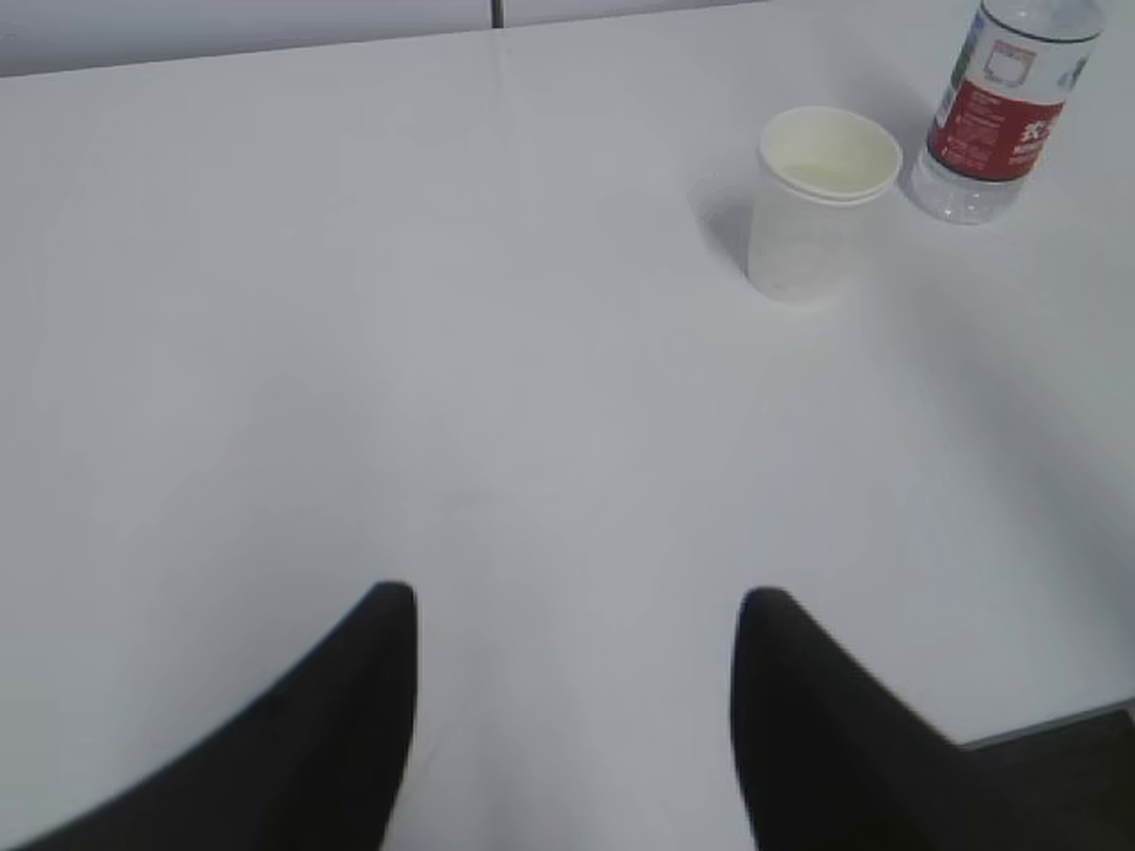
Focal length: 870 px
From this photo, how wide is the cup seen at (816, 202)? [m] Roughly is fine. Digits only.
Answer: 0.06
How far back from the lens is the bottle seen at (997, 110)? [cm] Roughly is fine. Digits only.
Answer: 47
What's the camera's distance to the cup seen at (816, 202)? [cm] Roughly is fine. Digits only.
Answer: 42
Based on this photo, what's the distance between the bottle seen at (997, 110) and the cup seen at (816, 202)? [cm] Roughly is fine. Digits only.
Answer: 14
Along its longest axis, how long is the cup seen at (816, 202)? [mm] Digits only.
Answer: 101
